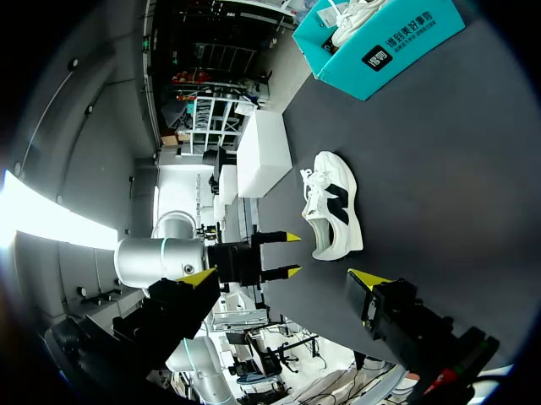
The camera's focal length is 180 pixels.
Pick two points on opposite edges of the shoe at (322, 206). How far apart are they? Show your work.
True size ≈ 12.1 cm
Endpoints: (304, 208), (353, 203)
Apparent size = √((353 - 304)² + (208 - 203)²) = 49 px
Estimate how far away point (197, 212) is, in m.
3.909
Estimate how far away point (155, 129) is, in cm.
361.0
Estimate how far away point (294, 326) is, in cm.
175.0
